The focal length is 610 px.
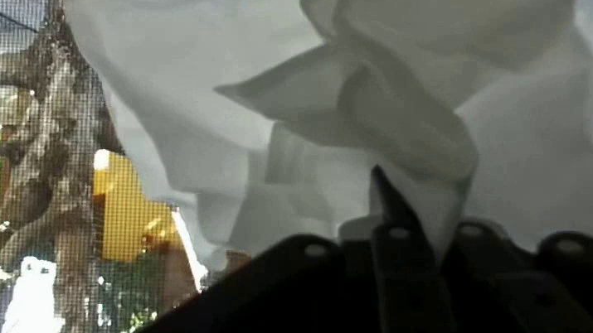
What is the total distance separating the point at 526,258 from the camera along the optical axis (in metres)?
0.126

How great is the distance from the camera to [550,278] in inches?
4.15

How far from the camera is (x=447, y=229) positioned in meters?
0.134

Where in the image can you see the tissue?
(457,45)

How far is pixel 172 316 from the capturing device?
4.02 inches

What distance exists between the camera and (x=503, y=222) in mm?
158

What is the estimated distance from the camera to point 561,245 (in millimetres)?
122

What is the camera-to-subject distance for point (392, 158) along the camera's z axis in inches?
6.22

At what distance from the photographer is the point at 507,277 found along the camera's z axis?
106 millimetres
